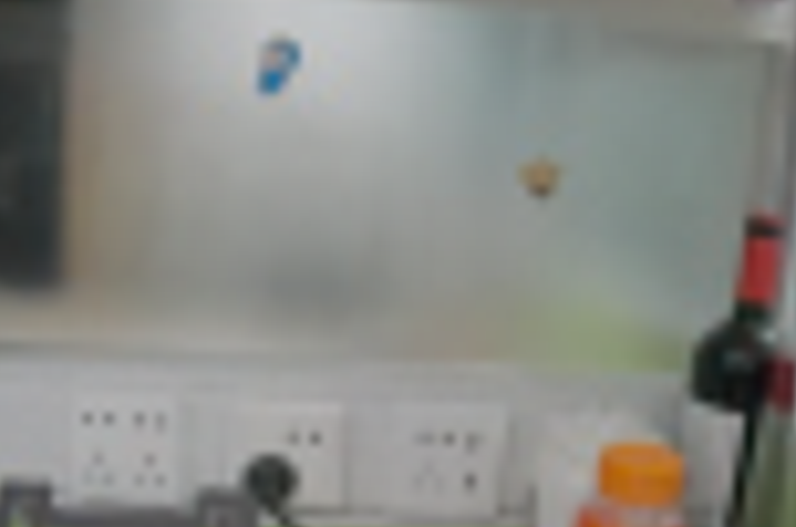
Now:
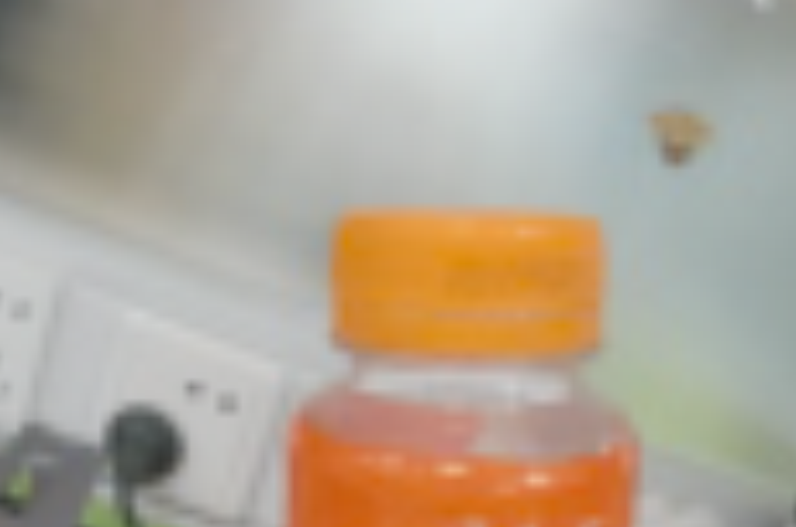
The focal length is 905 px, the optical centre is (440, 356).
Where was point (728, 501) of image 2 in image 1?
[641, 398]
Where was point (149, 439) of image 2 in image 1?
[274, 475]
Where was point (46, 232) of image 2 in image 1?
[158, 366]
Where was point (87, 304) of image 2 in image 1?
[204, 404]
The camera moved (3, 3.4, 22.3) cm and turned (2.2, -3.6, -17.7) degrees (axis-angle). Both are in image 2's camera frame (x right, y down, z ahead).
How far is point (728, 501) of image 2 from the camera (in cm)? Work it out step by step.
In image 1: (641, 398)
Lens distortion: too large to triangulate
Estimated depth ≈ 44.3 cm
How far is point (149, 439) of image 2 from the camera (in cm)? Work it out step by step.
In image 1: (274, 475)
Lens distortion: too large to triangulate
Estimated depth ≈ 38.2 cm
